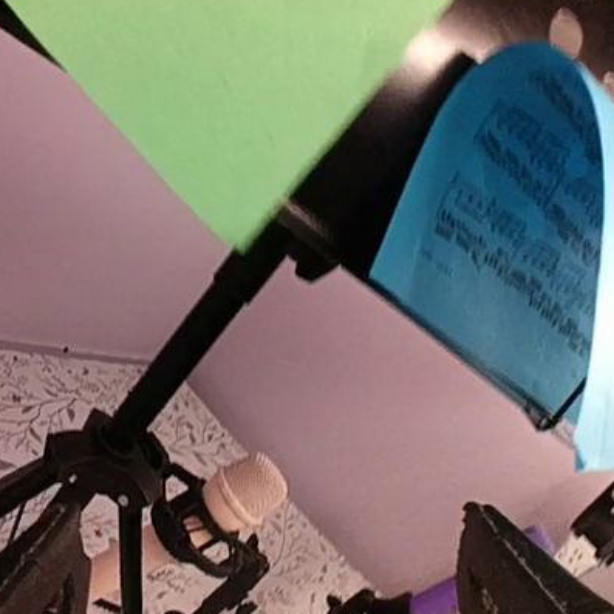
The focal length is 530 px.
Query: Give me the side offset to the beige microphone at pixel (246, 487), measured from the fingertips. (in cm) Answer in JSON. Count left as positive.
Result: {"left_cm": 1.7}
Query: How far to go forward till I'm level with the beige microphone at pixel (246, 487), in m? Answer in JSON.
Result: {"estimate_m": 0.178}
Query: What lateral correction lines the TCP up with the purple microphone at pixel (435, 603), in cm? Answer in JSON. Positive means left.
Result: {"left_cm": -15.5}
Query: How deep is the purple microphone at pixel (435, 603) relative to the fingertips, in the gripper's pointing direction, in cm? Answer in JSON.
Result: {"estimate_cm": 17.7}
